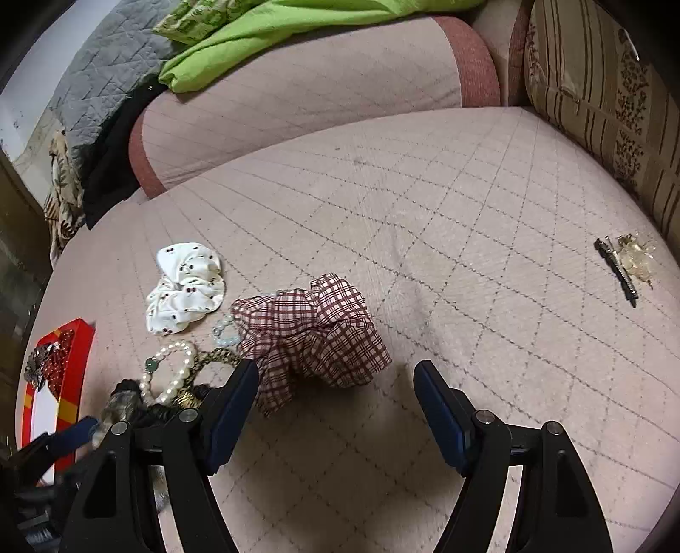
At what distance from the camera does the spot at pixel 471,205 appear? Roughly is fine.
19 cm
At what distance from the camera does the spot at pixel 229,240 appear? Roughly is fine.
25 cm
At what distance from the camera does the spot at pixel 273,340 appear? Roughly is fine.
14 cm
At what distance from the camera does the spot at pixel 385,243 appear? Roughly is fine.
19 cm
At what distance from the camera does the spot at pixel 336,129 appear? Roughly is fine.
35 cm
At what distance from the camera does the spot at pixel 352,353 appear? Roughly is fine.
13 cm
